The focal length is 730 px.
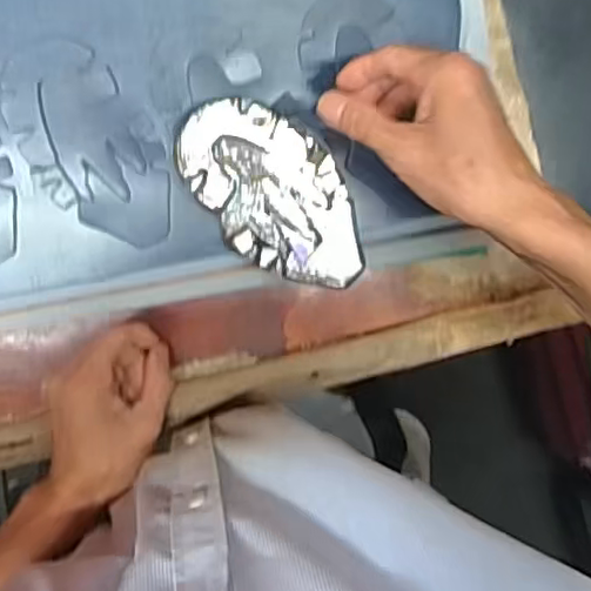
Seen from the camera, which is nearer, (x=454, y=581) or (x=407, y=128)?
(x=454, y=581)

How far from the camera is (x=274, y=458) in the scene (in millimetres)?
421

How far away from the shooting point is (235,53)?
1.642 feet

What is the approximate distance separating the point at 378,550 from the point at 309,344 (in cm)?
25.2

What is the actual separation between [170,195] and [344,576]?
11.35 inches

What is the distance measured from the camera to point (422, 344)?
58.7cm

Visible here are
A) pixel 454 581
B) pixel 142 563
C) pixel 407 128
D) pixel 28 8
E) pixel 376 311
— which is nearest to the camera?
pixel 454 581

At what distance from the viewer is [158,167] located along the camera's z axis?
1.675ft

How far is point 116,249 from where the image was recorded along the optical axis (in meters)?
0.519

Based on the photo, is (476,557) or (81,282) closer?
(476,557)

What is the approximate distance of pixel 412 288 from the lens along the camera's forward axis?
59.3cm

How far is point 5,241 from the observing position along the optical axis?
1.668ft

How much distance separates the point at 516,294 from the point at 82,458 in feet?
1.185

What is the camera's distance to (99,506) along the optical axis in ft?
1.671

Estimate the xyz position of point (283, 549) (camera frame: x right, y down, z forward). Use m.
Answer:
(-0.006, 0.121, 0.358)

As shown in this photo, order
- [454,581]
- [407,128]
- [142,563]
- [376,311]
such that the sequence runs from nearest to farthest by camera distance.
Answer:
[454,581] < [142,563] < [407,128] < [376,311]

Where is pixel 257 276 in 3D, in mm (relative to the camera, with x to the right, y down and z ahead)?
(-30, -15, 584)

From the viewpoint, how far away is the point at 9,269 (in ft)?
1.676

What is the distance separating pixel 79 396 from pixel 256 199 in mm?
181

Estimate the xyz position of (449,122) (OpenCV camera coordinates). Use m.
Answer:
(0.083, -0.093, 0.385)

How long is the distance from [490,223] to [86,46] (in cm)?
29.9

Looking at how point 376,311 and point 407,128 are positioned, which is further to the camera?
point 376,311

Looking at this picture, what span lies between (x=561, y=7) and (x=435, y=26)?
0.128 metres
